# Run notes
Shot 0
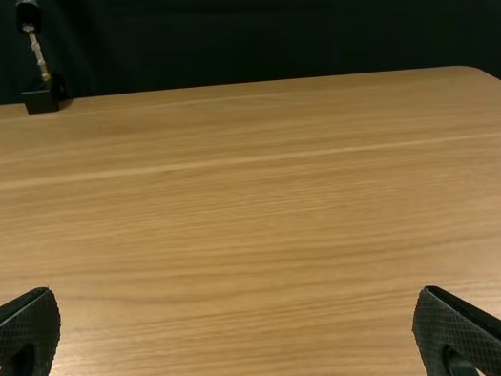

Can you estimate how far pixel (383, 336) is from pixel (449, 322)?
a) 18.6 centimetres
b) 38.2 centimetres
a
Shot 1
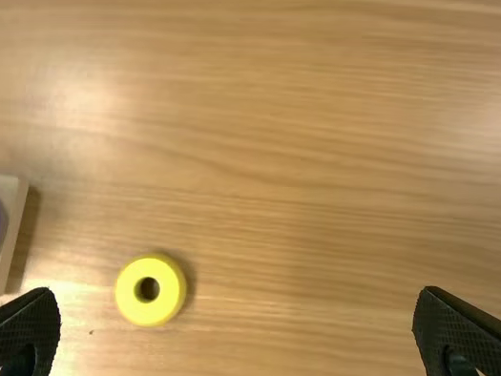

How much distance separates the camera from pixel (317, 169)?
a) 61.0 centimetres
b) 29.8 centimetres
b
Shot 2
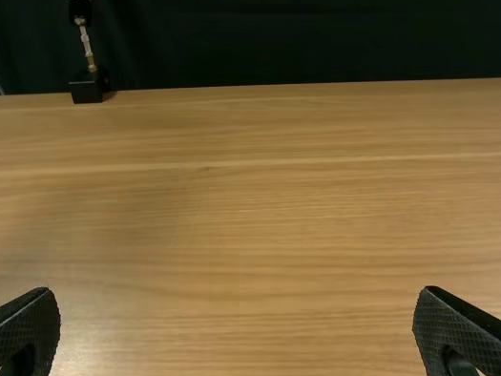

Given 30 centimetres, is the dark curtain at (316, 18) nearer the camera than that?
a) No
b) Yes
a
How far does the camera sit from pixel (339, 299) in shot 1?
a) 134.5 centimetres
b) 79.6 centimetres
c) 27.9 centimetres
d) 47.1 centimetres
c
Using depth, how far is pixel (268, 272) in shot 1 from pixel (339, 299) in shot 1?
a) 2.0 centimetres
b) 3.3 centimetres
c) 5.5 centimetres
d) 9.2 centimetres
c
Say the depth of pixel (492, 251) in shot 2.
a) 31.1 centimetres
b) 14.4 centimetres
a
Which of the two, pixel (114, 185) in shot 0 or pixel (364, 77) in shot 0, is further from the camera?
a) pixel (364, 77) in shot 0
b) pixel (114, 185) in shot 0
a
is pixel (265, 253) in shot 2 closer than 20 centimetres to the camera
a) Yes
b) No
b
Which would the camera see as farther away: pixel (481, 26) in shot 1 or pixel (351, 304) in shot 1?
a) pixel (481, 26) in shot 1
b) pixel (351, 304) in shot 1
a
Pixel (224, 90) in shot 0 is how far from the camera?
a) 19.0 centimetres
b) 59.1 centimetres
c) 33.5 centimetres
b
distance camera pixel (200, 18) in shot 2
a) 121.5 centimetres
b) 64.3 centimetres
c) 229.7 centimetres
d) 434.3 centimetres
b
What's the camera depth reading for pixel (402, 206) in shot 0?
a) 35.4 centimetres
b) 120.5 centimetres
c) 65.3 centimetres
a
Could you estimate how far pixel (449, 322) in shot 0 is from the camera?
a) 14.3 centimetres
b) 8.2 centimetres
b
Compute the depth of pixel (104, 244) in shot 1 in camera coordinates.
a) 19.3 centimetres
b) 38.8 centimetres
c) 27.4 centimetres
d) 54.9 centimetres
c
